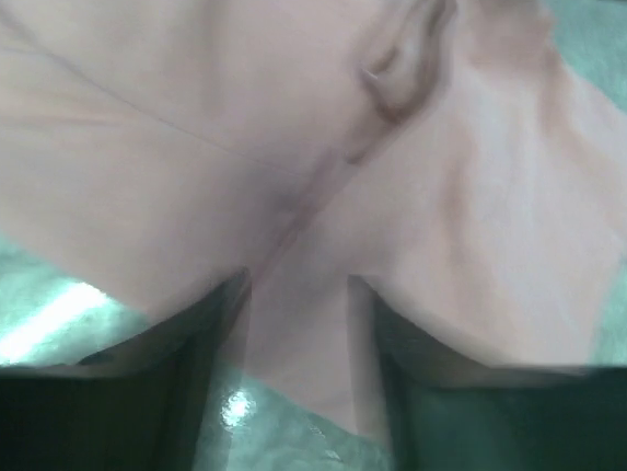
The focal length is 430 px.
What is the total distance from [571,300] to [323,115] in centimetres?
19.5

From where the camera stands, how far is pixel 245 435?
0.21 meters

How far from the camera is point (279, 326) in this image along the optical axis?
21.2 centimetres

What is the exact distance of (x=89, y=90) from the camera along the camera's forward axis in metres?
0.19

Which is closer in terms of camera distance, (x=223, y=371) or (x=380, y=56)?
(x=223, y=371)

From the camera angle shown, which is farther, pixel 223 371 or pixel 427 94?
pixel 427 94

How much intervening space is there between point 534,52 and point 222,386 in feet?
0.87

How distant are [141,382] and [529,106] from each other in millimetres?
267

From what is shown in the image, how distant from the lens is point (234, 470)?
0.670 ft

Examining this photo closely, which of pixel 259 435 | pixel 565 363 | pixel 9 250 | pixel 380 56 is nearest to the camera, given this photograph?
pixel 9 250

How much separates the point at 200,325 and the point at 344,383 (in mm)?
123

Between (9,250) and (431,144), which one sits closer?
(9,250)

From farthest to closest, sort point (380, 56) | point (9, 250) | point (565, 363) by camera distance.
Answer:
1. point (565, 363)
2. point (380, 56)
3. point (9, 250)

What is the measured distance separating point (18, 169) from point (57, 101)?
3.3 centimetres

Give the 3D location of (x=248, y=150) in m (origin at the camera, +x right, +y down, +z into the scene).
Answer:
(-0.031, -0.041, 0.208)

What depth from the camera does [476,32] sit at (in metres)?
0.25

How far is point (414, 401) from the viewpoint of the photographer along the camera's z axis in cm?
8.9

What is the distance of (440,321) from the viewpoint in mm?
239

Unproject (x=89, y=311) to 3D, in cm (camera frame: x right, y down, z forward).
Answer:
(-9.8, 3.3, 18.6)

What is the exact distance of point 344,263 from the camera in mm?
222

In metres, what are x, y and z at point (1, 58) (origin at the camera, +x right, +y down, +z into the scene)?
(-0.131, -0.074, 0.177)

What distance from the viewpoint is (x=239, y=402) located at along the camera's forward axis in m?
0.20

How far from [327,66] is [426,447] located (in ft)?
0.63
